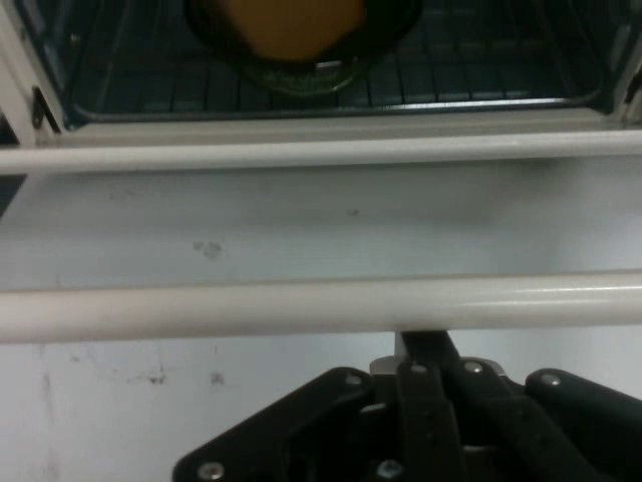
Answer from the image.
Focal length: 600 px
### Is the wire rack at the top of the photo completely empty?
No, a dark container rests on it.

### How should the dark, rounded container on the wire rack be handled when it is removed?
It should be gripped firmly by its rim and kept level so that its contents remain inside.

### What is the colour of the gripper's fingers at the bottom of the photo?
They are black.

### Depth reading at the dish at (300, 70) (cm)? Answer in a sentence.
In this image, the depth of the dish at (300, 70) is roughly 42 centimeters.

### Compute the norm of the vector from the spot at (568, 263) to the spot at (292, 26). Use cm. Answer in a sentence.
Going straight from the spot at (568, 263) to the spot at (292, 26) covers 24 centimeters.

